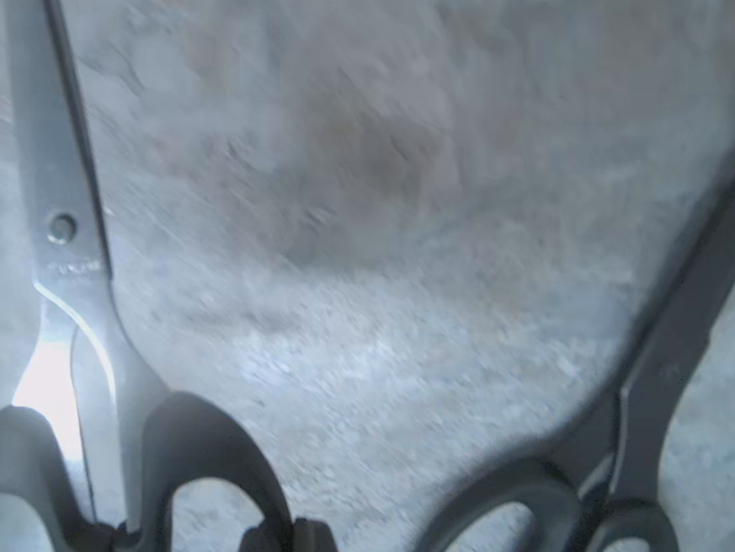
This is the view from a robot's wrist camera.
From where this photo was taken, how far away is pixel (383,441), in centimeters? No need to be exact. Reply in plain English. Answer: From the viewpoint of this photo, pixel (383,441) is 16 centimeters away.
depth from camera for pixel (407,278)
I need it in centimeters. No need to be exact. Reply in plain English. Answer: From the lens, pixel (407,278) is about 15 centimeters away.
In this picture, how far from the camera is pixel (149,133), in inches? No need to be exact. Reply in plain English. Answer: Along the camera's viewing axis, pixel (149,133) is 5 inches out.
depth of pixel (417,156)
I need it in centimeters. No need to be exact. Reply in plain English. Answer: From the lens, pixel (417,156) is about 14 centimeters away.
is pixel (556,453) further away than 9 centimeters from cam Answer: yes
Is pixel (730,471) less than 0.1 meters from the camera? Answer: no
